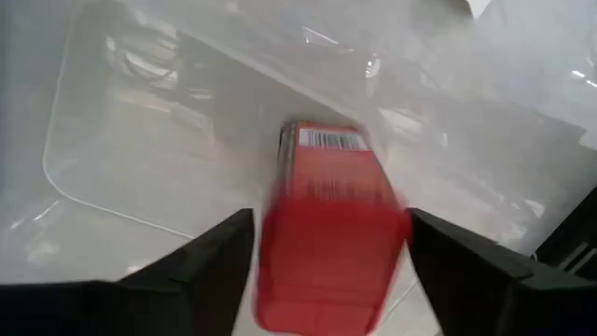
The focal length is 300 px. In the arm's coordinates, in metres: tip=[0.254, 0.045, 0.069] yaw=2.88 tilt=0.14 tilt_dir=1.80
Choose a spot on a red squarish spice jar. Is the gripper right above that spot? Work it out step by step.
Red squarish spice jar: at (328, 224)
Going straight down, the gripper lands at: (333, 220)
Error right in the picture ≈ -0.005 m
Error up in the picture ≈ 0.009 m
Picture right, in the arm's axes = (cos(yaw), sin(yaw)) = (cos(2.88), sin(2.88)) = (-0.966, 0.259)
Picture up, in the arm's axes = (-sin(yaw), cos(yaw)) = (-0.259, -0.966)
Move = error right · picture right + error up · picture up = -0.005 · (-0.966, 0.259) + 0.009 · (-0.259, -0.966) = (0.002, -0.010) m
New position = tip + move = (0.254, 0.045) + (0.002, -0.010) = (0.256, 0.035) m
Length of the move = √(0.002² + (-0.010)²) = 0.010 m
Lined up (within 0.02 m)? 0.010 < 0.02, so yes
